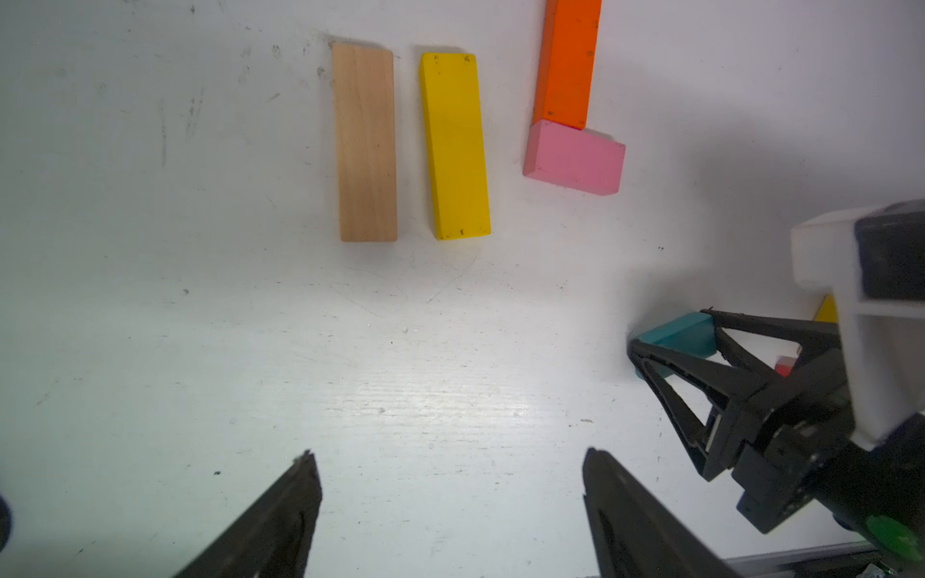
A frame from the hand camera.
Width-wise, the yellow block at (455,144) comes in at 0.03 metres.
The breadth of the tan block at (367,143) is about 0.03 metres.
